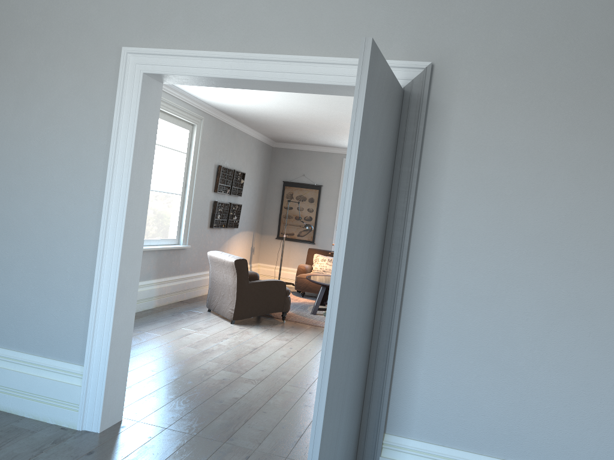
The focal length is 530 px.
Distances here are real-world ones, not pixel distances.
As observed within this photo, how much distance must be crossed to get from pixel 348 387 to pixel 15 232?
2.24 meters

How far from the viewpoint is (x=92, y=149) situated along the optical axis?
3090mm

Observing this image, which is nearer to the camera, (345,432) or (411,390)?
(345,432)

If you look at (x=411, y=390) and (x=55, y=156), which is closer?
(x=411, y=390)

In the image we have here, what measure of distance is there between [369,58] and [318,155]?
8250 millimetres

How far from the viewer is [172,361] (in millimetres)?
4560

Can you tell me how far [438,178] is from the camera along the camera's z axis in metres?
2.60

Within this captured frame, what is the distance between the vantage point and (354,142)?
1974 mm

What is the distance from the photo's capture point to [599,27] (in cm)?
244

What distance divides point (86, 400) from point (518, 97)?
283 centimetres

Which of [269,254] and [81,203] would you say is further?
[269,254]

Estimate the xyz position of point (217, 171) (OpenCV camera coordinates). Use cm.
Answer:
(-135, -84, 803)

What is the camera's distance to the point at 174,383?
401 cm

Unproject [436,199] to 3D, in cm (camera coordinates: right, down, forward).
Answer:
(63, -13, 261)

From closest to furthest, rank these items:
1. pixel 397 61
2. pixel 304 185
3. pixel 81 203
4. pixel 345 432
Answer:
pixel 345 432, pixel 397 61, pixel 81 203, pixel 304 185

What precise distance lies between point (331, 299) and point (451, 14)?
157 cm

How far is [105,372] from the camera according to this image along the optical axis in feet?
9.95

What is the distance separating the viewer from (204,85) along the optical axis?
10.3 feet

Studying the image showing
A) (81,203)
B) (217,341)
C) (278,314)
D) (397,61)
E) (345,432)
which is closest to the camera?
(345,432)

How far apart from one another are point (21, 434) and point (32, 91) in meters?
1.97

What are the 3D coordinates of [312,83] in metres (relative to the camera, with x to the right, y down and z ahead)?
(0.03, -0.74, 2.76)

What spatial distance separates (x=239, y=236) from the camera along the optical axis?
30.5 ft

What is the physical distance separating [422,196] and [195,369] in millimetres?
2702
